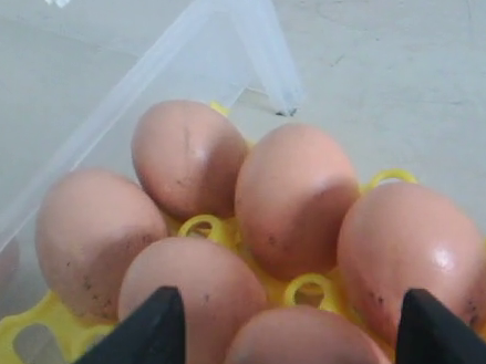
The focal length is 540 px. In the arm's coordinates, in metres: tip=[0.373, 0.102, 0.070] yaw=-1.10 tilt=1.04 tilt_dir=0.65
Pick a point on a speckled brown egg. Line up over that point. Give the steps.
Speckled brown egg: at (189, 151)
Spot straight below the gripper: (300, 334)
Offset right in the picture ≈ -0.044 m
Offset up in the picture ≈ 0.077 m
Picture right, in the arm's axes = (cos(yaw), sin(yaw)) = (cos(-1.10), sin(-1.10)) = (0.454, -0.891)
Picture up, in the arm's axes = (-sin(yaw), cos(yaw)) = (0.891, 0.454)
Move = offset right × picture right + offset up × picture up = -0.044 × (0.454, -0.891) + 0.077 × (0.891, 0.454) = (0.049, 0.074) m
Target = tip + move = (0.373, 0.102) + (0.049, 0.074) = (0.422, 0.176) m
Distance to move = √(0.049² + 0.074²) = 0.089 m
Lined up already (within 0.02 m)? 0.089 ≥ 0.02, so no
